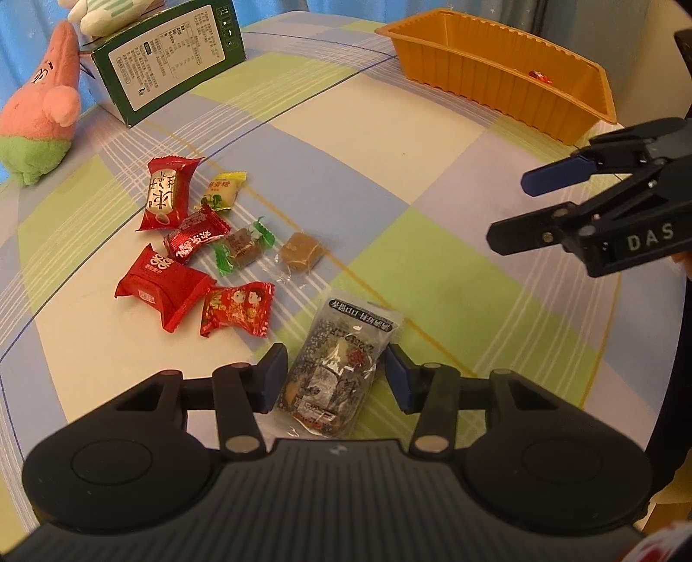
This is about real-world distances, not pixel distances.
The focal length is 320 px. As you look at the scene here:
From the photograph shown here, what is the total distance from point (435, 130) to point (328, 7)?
2.402 feet

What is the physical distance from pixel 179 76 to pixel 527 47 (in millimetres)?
488

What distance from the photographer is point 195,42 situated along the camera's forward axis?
0.32 meters

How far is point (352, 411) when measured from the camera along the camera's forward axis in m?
0.14

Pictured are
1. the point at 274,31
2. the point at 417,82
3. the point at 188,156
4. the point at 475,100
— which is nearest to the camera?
the point at 188,156

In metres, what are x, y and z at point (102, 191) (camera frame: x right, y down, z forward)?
(-0.243, -0.085, 0.263)

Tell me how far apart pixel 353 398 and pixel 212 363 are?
0.09 m

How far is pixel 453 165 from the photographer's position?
25.0 cm

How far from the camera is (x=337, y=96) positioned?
0.32m

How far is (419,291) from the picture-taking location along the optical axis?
0.630 ft

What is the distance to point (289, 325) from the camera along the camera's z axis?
7.30 inches

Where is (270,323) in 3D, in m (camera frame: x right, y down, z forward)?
(-0.039, 0.029, 0.187)

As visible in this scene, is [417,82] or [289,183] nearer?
[289,183]

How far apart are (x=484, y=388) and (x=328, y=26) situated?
24.53 inches

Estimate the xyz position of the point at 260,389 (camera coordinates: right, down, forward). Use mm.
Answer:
(-24, 36, 95)

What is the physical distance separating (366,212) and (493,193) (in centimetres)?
10.6

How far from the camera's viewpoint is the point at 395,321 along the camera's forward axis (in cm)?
15.4

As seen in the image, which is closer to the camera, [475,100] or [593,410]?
[593,410]

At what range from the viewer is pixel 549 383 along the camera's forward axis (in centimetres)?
15.4

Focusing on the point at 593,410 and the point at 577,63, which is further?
the point at 577,63

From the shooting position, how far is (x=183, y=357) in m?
0.18

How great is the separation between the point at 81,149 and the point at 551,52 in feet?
2.22

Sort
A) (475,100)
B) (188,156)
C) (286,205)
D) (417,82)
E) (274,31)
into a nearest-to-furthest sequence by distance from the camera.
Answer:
1. (286,205)
2. (188,156)
3. (475,100)
4. (417,82)
5. (274,31)
